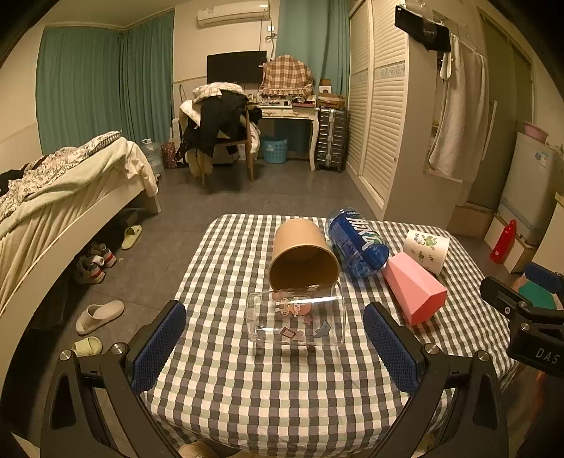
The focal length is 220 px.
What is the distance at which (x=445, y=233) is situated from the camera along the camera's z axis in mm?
422

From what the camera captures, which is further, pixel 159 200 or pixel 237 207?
pixel 159 200

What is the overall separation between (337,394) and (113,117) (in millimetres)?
3782

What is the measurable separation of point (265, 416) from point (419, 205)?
59.20 inches

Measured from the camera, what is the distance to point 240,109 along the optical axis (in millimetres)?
1325

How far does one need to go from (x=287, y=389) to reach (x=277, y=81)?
8.623ft

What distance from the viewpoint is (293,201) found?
5.478 ft

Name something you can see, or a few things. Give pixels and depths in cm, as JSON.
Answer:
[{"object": "brown paper cup", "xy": [302, 254], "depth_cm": 29.4}, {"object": "wardrobe", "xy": [381, 105], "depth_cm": 131.3}, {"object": "pink faceted cup", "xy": [412, 287], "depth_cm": 24.0}, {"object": "blue cup", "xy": [356, 242], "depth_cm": 29.2}, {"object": "white printed cup", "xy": [428, 248], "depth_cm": 29.5}, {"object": "checked tablecloth", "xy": [282, 387], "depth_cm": 18.2}]

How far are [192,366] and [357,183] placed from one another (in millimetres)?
2075

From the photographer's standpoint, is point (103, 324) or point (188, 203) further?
point (188, 203)

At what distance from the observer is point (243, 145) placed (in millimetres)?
2373

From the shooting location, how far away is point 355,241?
0.965 ft

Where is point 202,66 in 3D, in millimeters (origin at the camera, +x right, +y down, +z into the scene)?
(-903, -2212, 1968)

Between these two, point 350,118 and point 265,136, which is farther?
point 265,136

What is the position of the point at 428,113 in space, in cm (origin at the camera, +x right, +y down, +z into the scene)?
(89.9, -74.9, 86.1)

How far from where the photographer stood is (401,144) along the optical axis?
39.79 inches

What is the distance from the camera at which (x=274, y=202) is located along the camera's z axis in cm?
165.2

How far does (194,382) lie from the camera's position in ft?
0.595
